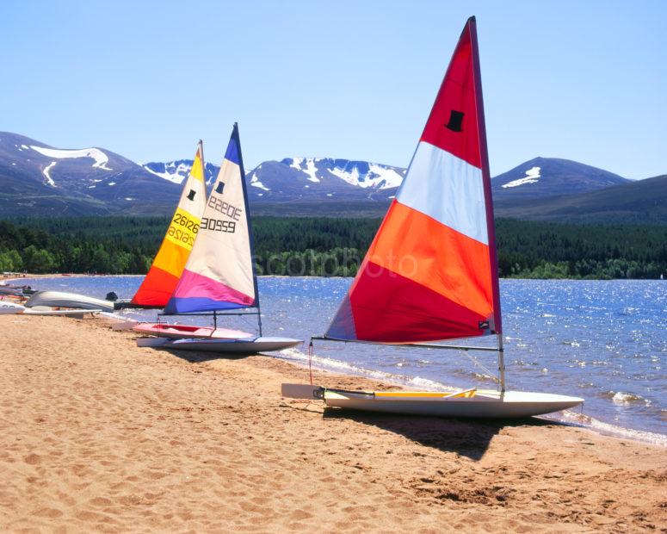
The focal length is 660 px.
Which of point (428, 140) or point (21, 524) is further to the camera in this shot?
point (428, 140)

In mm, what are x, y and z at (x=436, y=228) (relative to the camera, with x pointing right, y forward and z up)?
(1974, 12633, 732)

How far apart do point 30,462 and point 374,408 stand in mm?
6841

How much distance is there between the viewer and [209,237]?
23328 millimetres

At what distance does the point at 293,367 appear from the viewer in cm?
2177

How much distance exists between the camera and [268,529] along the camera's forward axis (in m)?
7.05

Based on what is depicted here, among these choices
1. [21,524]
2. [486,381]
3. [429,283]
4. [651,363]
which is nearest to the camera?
[21,524]

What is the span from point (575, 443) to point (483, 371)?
10.7 metres

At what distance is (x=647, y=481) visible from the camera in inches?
392

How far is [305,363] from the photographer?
76.5 ft

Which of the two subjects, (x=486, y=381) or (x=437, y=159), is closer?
(x=437, y=159)

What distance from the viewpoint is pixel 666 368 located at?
83.0ft

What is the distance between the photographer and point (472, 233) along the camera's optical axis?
1238 centimetres

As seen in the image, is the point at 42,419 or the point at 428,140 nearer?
the point at 42,419

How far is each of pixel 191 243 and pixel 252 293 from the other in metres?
4.74

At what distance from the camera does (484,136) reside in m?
12.3

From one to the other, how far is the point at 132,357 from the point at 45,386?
681 cm

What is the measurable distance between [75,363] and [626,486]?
13.5 meters

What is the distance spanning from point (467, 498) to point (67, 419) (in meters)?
6.57

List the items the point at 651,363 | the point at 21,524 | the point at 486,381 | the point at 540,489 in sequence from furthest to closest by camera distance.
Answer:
1. the point at 651,363
2. the point at 486,381
3. the point at 540,489
4. the point at 21,524

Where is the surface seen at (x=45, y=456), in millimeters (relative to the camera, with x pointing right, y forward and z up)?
(-3835, 8789, -2513)

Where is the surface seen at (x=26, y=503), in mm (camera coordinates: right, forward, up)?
(-3335, 7172, -2564)

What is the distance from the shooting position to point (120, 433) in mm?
10242
